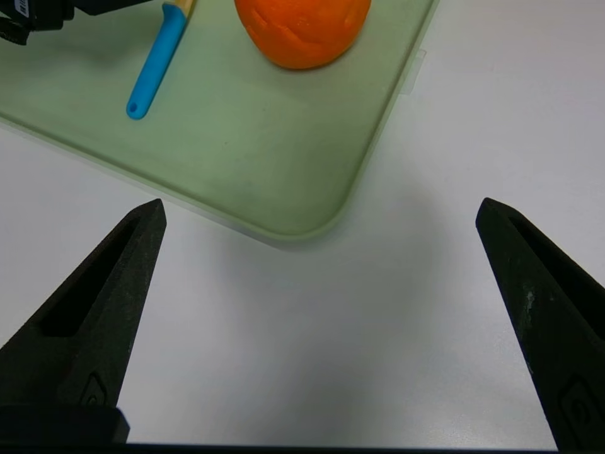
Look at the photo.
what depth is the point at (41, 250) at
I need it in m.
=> 0.260 metres from the camera.
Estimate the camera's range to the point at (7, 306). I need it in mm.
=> 255 millimetres.
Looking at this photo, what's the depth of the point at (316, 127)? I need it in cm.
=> Roughly 24.4 centimetres.
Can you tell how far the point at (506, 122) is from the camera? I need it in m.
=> 0.228 metres, roughly.
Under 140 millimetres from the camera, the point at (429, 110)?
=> no
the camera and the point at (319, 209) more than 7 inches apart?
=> yes
